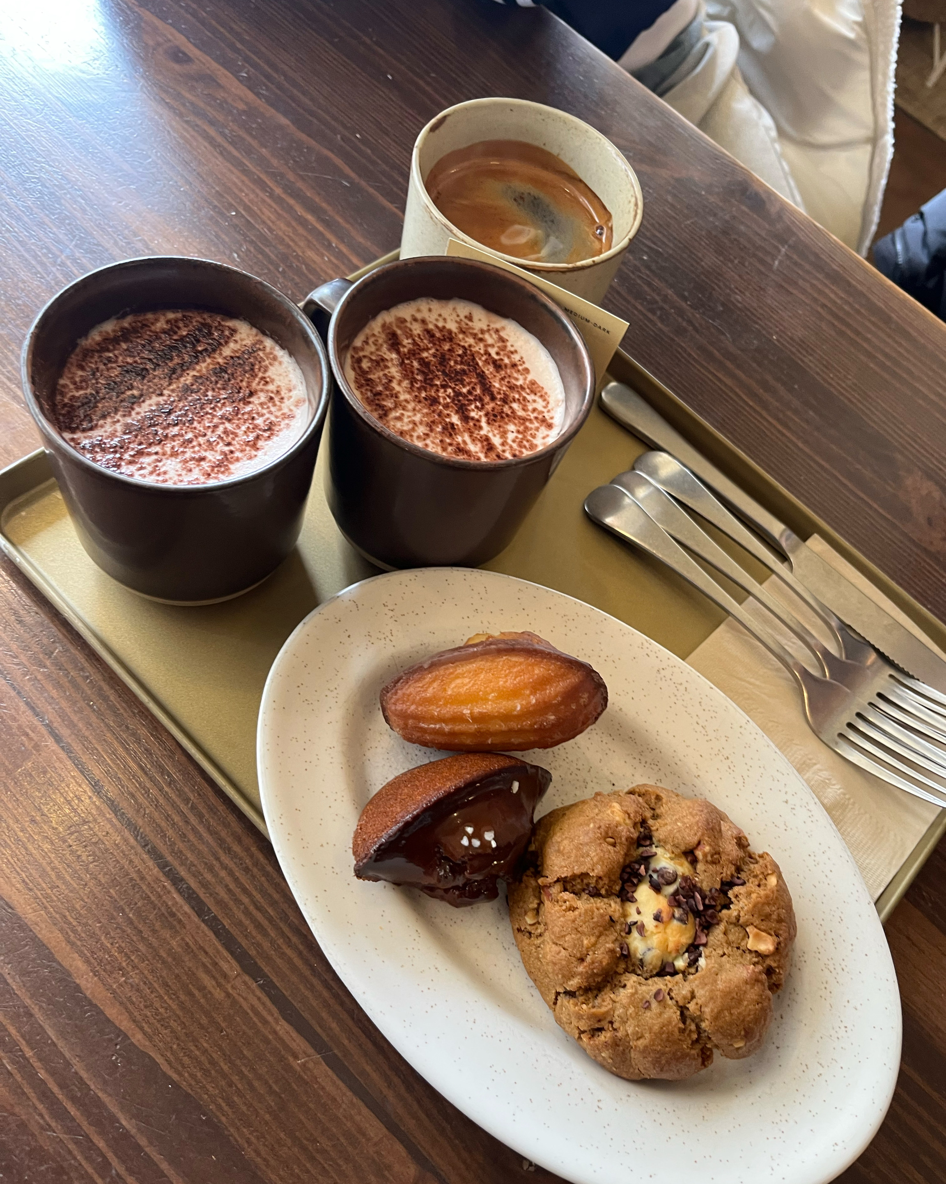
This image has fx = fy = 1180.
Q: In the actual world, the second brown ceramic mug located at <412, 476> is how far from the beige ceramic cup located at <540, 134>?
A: Around 0.179 m.
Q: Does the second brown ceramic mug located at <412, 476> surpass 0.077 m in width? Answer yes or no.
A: Yes.
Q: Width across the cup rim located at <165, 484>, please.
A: Around 0.086 m.
